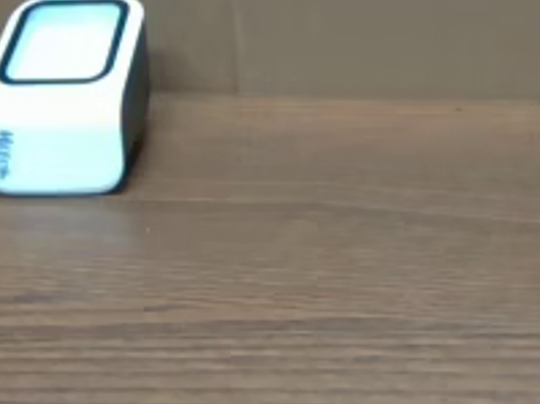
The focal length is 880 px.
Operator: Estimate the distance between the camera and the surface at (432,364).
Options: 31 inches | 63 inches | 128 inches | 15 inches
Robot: 15 inches
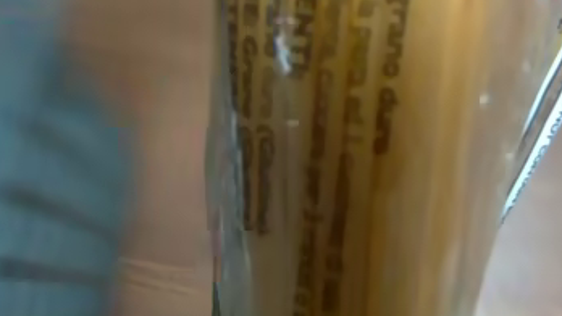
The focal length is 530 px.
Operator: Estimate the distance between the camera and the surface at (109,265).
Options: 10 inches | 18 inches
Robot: 18 inches
